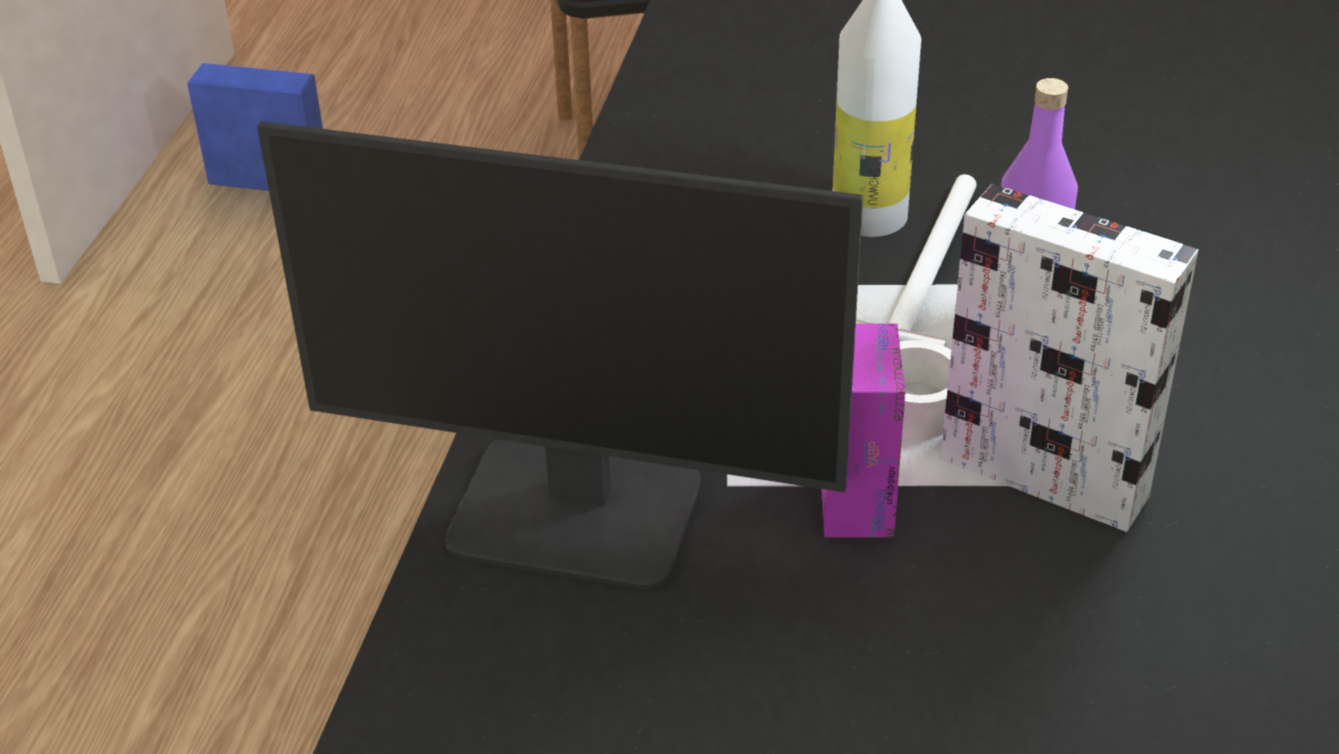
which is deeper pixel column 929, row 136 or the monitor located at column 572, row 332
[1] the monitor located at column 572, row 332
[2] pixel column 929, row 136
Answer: [2] pixel column 929, row 136
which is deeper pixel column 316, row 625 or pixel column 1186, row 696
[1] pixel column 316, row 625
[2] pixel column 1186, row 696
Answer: [1] pixel column 316, row 625
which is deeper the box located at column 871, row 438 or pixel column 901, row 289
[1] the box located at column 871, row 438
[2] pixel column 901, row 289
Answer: [2] pixel column 901, row 289
